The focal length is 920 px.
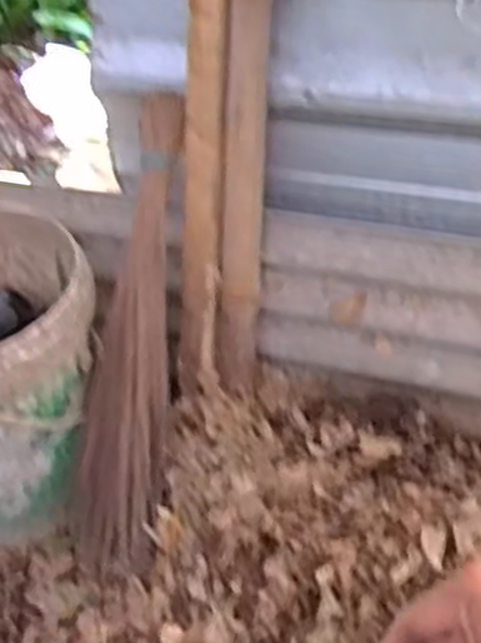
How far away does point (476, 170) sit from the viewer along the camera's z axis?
3.488 feet

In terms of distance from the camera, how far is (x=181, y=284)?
1164 mm

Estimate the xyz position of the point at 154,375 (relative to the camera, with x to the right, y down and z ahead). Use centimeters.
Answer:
(-10.1, 6.4, 107.2)

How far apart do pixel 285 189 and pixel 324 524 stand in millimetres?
406

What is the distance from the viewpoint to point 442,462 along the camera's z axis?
1.118m

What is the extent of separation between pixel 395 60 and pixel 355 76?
0.059 meters

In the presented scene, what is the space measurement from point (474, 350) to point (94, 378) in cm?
46.7

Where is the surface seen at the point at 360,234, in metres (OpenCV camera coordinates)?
(0.148, -0.107, 1.140)

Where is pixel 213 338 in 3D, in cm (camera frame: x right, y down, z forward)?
(-3.6, 2.2, 119.4)

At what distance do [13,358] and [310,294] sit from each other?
1.305 ft

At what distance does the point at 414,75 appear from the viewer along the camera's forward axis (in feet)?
3.329

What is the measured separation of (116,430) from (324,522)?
26.9cm

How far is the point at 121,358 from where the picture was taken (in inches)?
42.56

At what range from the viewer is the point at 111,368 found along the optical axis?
43.06 inches

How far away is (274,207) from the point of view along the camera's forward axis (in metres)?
1.129

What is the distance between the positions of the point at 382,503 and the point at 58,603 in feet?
1.411

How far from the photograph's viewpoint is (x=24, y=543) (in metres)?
1.160

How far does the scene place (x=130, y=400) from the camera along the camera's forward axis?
107.0 centimetres
